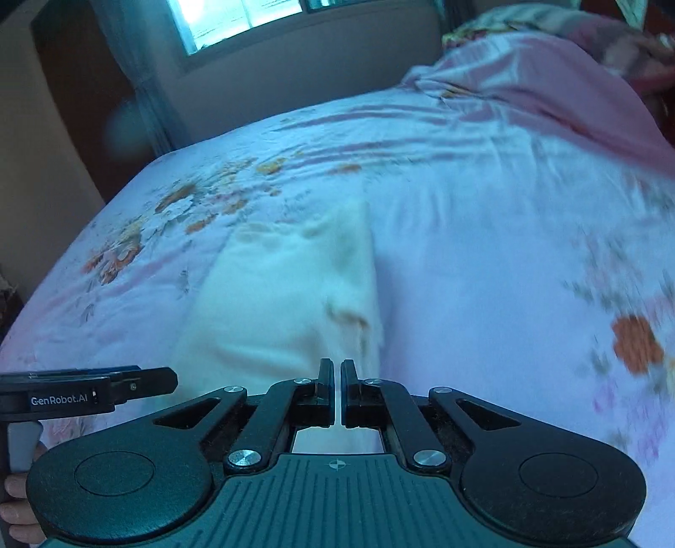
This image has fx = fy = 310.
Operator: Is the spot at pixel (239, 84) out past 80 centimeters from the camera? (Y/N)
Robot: Y
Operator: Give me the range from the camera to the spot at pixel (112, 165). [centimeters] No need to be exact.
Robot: That's 190 centimeters.
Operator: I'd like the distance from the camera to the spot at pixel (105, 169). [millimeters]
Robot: That's 1927 millimeters.
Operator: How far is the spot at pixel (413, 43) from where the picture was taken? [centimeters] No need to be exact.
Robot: The spot at pixel (413, 43) sits about 130 centimeters away.
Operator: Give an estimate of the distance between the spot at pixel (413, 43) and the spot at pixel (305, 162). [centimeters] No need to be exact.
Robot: Close to 142 centimeters.
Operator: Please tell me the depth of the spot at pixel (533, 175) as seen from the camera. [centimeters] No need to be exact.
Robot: 36 centimeters.
